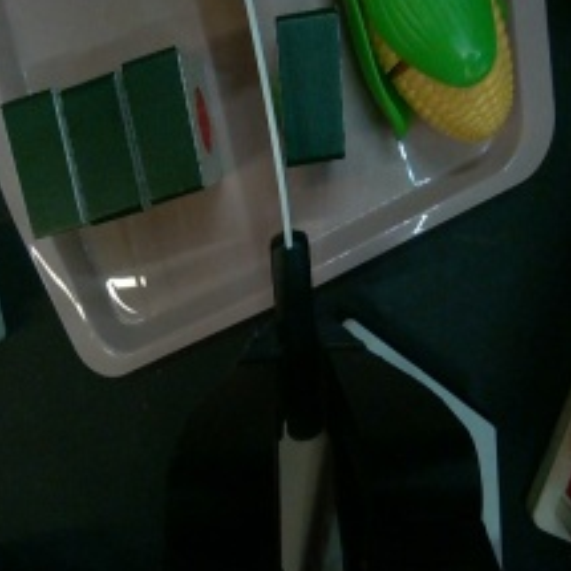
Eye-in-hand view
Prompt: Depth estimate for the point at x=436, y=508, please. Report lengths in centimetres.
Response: 7.3 centimetres

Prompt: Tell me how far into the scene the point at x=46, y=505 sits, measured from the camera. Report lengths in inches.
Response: 8.4 inches

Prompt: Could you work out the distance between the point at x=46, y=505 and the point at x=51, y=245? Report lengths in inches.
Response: 4.2 inches

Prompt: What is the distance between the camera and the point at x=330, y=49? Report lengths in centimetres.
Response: 13.8 centimetres

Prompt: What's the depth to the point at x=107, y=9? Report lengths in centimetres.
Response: 17.2 centimetres

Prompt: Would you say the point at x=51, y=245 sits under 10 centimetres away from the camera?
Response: nope

